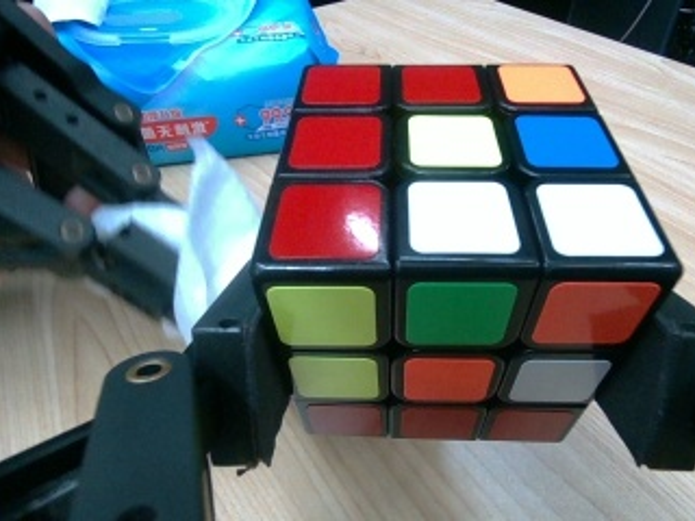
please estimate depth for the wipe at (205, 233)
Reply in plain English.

Its depth is about 124 mm.

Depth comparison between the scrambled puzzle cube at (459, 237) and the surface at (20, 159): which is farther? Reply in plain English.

The surface at (20, 159) is more distant.

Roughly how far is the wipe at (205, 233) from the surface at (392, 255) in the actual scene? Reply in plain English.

Straight line: 80 mm.

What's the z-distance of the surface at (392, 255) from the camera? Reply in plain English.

It's roughly 56 mm from the lens.

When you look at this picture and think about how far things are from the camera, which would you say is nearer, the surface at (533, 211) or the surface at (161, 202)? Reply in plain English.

The surface at (533, 211) is nearer the lens.

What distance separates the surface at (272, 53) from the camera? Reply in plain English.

I'd say 274 mm.

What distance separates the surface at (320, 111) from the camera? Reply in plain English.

Looks like 77 mm.

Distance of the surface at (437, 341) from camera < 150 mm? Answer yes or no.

Yes

